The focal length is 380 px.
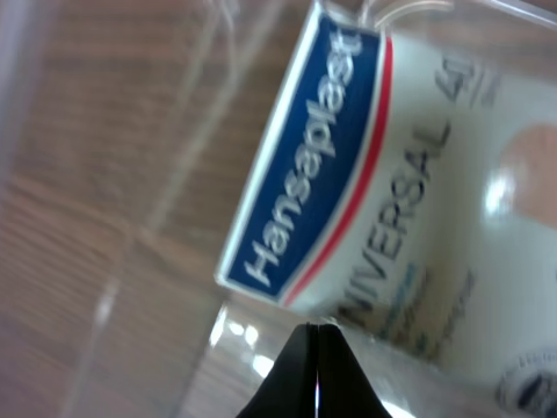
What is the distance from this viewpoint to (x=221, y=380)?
164 millimetres

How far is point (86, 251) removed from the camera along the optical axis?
7.23 inches

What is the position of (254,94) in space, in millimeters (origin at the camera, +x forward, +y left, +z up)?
(145, 9, 44)

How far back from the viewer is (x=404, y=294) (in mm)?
121

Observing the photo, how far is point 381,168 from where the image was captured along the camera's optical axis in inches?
4.43

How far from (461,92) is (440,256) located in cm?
5.1

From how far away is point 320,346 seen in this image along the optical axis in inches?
3.13

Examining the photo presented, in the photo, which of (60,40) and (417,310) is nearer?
(417,310)

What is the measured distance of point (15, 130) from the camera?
0.629 ft

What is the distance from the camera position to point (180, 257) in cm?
16.5

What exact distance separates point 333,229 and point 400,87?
0.05 meters

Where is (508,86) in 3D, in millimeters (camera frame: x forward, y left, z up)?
(108, -70, 37)

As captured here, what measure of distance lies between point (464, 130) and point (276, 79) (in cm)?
7.0

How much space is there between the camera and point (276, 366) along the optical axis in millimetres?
70

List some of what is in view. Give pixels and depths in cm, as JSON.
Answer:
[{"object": "plaster box", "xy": [407, 174], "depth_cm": 11.3}]

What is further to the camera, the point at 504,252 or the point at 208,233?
the point at 208,233

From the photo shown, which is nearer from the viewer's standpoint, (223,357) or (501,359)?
(501,359)

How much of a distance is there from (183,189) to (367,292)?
0.09 meters
